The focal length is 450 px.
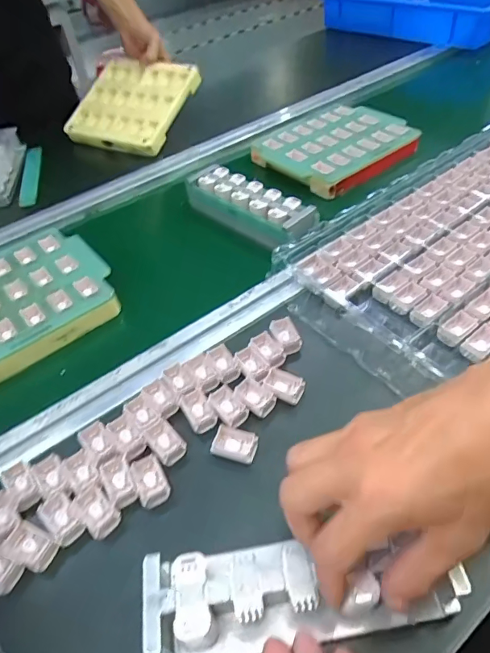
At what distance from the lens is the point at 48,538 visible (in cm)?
33.2

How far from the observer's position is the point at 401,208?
559 mm

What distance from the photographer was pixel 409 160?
69.0 cm

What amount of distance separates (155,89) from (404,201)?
0.50 metres

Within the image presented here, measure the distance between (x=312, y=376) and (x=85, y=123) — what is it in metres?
0.65

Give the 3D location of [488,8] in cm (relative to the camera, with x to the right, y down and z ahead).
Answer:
(49.0, -63.9, 90.5)

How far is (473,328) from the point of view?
0.42 metres

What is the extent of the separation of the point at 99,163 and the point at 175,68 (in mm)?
223

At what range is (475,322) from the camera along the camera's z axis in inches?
16.85

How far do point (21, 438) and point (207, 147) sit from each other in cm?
54.8

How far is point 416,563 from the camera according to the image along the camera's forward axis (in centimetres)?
23.2

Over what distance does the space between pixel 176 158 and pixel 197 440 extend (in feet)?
1.71

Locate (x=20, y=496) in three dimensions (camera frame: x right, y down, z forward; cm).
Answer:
(-17.8, 13.4, 35.7)

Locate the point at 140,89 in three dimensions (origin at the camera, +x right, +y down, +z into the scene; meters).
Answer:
(-0.187, -0.425, 0.807)

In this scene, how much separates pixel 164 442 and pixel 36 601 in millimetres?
137

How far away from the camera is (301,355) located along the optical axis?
1.436 feet

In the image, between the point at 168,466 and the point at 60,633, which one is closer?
the point at 60,633

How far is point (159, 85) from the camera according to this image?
79.9 centimetres

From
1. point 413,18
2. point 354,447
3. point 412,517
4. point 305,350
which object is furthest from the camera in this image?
point 413,18

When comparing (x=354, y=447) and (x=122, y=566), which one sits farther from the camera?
(x=122, y=566)

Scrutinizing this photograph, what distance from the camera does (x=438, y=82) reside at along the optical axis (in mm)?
982

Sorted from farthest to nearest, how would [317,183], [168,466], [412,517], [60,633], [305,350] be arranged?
[317,183] > [305,350] > [168,466] > [60,633] > [412,517]

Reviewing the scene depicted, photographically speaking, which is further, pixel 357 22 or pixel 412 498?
pixel 357 22
